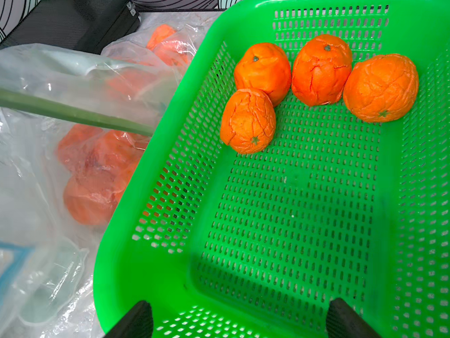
distance, fingertips to the orange near (325,57)	26.7 centimetres
fingertips → the green basket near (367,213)	20.0 centimetres
